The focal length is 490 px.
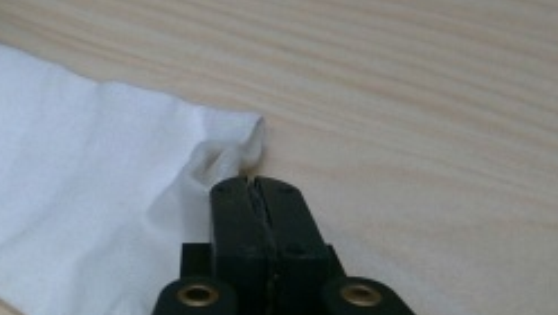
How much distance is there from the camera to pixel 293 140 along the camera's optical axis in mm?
163

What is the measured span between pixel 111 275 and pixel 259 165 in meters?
0.058

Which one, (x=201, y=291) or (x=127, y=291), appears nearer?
(x=201, y=291)

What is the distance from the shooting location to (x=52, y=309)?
12.8cm

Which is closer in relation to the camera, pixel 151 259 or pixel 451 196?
pixel 151 259

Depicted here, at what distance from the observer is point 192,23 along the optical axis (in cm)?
19.1

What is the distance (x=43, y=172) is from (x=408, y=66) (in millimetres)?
130

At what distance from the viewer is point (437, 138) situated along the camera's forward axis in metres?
0.165

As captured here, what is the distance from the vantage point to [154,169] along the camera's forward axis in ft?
0.493

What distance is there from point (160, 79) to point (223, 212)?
0.100 m

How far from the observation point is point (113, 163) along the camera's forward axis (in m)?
0.154

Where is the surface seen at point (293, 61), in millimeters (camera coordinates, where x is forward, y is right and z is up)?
(181, 5, 34)

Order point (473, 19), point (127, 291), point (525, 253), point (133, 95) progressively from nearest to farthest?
point (127, 291) < point (525, 253) < point (133, 95) < point (473, 19)

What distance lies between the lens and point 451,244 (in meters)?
0.146

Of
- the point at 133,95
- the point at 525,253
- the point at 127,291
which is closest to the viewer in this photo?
the point at 127,291

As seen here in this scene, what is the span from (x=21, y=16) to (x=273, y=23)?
10.4cm

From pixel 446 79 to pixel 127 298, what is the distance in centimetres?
12.8

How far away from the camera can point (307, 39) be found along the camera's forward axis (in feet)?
0.615

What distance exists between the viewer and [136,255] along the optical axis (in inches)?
5.02

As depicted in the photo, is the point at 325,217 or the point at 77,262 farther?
the point at 325,217

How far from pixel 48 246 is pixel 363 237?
91mm

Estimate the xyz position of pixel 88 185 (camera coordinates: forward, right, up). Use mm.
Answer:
(148, -60, -9)

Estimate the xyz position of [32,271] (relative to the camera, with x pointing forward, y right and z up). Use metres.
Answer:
(0.132, -0.072, -0.033)
